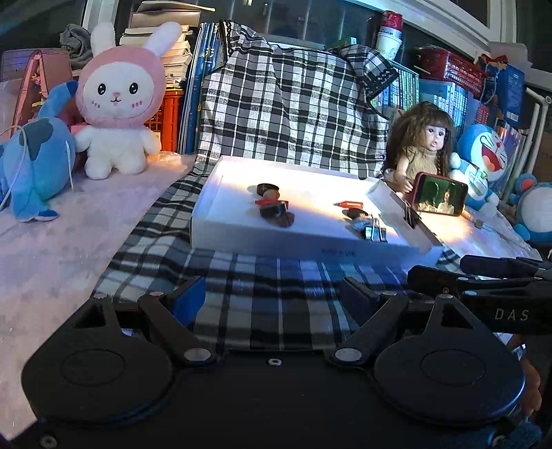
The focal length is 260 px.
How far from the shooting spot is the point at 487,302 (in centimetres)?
9.6

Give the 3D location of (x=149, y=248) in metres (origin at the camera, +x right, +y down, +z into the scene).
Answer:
(-0.121, 0.030, 0.230)

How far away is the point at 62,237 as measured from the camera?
219 mm

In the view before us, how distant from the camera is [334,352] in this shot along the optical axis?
61 millimetres

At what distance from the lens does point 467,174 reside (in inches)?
19.85

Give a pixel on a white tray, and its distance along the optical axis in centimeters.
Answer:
(241, 238), 24.8 centimeters

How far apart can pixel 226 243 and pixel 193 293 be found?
134mm

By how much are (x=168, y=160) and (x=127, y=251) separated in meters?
0.301

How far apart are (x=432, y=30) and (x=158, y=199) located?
94.1 cm

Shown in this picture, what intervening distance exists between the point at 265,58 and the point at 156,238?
40.0cm

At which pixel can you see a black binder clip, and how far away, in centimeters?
(374, 233), 31.0 centimeters

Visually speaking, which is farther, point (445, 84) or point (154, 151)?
point (445, 84)

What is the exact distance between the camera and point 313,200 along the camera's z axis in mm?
395

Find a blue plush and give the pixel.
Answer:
(35, 162)

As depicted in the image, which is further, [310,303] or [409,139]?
[409,139]

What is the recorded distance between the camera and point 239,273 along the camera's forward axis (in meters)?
0.231

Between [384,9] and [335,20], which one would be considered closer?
[384,9]

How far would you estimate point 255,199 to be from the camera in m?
0.367

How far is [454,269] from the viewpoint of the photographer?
0.944 feet

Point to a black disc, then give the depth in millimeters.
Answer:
(274,210), 315 millimeters

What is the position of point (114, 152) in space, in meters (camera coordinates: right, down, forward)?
(-0.276, -0.113, 0.374)

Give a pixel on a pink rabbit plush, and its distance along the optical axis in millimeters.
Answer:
(119,103), 324 millimeters

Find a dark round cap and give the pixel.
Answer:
[265,187]
